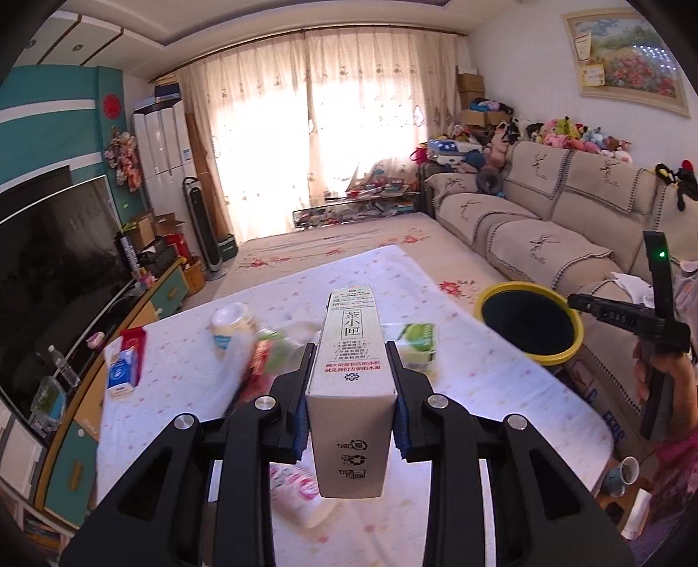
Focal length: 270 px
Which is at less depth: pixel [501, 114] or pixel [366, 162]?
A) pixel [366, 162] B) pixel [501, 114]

B

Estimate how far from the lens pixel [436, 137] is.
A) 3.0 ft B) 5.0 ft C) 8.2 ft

C

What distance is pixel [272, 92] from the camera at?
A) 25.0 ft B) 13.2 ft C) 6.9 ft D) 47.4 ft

C

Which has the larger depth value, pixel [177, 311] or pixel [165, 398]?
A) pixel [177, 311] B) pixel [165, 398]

A

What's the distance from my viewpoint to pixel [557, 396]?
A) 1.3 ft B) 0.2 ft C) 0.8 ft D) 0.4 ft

C

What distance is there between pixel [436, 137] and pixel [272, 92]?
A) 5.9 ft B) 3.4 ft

A

